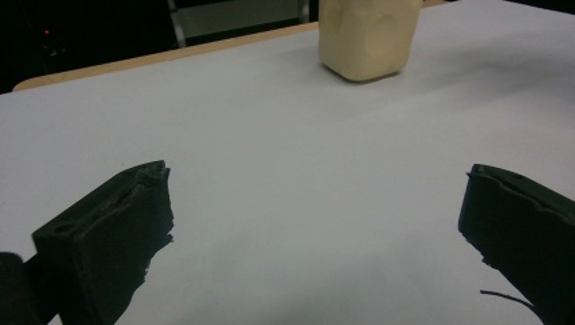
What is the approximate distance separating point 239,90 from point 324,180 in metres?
0.161

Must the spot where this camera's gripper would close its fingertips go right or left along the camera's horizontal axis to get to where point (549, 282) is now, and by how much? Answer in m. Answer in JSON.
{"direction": "right", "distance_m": 0.049}

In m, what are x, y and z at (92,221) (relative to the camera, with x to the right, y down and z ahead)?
(-0.039, 0.012, 0.058)

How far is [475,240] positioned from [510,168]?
16.9 cm

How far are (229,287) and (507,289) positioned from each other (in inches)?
5.59

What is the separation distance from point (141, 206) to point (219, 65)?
1.083 feet

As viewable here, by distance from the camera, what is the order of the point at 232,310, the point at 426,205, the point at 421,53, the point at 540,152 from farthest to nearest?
the point at 421,53, the point at 540,152, the point at 426,205, the point at 232,310

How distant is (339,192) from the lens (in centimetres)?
20.1

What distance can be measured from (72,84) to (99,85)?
3.6 centimetres

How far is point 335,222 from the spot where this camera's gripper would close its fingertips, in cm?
7.8

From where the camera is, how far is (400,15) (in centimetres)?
27.8

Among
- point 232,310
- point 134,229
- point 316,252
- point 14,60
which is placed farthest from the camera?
point 14,60

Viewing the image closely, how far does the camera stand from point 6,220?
0.194 m

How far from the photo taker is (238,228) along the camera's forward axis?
182mm

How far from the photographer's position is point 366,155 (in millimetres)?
229

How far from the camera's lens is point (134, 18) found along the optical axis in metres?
1.418

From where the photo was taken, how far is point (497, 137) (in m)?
0.240

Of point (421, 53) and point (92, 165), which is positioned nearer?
point (92, 165)

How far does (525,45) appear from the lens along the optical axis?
0.382 m

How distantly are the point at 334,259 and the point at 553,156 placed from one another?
0.193 m

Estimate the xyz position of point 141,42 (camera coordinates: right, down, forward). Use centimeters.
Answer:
(-74.4, -61.5, 149.2)

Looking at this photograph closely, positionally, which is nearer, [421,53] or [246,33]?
[421,53]

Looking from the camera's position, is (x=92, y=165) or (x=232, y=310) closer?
(x=232, y=310)

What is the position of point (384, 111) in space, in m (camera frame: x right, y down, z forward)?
(0.090, -0.048, 0.275)

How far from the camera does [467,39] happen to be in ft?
1.323

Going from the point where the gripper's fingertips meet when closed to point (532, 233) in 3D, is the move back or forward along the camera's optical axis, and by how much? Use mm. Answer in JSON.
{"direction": "back", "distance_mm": 46}

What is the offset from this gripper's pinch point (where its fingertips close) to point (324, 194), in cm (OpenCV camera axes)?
(1.6, 1.4, 8.7)
